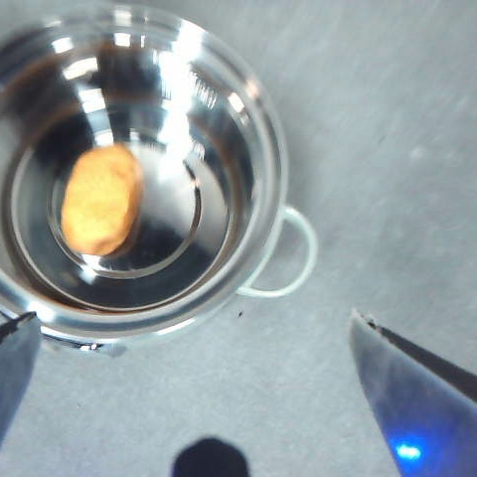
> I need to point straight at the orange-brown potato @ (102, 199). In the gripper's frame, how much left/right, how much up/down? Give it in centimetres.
7.4 to the left / 2.0 down
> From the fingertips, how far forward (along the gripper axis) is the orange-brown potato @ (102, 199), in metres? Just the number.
0.201
